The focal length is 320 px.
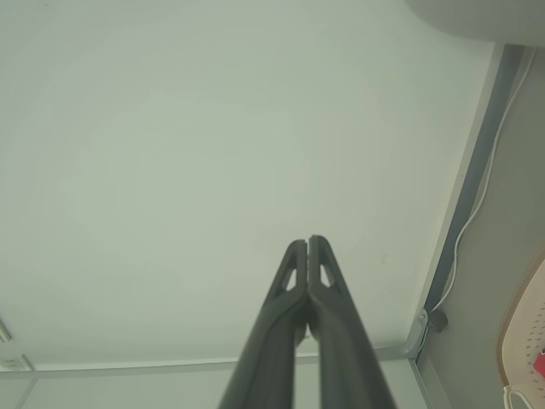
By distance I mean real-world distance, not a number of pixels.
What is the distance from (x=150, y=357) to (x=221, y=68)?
878 mm

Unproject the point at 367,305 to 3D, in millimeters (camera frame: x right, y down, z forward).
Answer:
(295, 315, 971)

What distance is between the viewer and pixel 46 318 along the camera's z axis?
917 mm

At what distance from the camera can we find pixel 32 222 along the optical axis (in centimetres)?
77.3

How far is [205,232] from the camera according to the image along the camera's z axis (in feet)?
2.692

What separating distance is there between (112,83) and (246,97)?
251 millimetres

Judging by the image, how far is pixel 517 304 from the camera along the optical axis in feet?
1.456

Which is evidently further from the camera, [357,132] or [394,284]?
[394,284]

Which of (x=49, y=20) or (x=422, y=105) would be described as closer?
(x=49, y=20)

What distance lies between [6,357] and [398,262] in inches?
46.86

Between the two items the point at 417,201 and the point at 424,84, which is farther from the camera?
the point at 417,201

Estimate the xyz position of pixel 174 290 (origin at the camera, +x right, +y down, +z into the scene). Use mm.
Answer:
(-268, 236, 900)

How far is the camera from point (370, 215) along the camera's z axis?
2.676ft

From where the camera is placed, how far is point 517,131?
2.108 feet

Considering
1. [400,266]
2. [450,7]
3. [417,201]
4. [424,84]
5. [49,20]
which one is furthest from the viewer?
[400,266]

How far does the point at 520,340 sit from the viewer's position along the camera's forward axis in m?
0.467

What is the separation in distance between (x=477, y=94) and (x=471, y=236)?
36.0 centimetres

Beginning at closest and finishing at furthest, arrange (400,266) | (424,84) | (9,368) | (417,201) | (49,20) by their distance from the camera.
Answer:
(49,20) < (424,84) < (417,201) < (400,266) < (9,368)

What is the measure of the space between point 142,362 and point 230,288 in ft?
1.333

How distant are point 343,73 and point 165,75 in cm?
34.7

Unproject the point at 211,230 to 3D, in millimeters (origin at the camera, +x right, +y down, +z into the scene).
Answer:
(-152, 64, 818)

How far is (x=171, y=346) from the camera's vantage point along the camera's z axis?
1.003 metres

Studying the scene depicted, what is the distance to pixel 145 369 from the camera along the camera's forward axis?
101.8 centimetres
